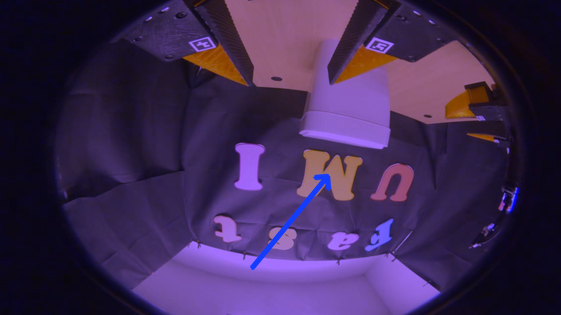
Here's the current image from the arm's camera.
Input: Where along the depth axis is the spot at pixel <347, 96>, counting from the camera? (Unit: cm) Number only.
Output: 26.9
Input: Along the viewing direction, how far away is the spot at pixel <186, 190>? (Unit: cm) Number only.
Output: 86.3
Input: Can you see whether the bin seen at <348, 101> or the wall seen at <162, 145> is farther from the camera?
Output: wall
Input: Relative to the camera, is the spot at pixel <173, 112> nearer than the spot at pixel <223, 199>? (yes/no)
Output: yes
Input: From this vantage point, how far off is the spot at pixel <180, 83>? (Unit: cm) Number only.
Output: 64.5
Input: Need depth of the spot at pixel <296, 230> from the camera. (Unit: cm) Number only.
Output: 94.3
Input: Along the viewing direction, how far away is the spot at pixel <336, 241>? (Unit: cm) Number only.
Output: 94.7
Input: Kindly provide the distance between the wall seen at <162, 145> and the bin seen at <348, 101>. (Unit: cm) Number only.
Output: 86.0
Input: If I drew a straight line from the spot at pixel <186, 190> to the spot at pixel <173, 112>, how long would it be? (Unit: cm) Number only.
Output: 55.6
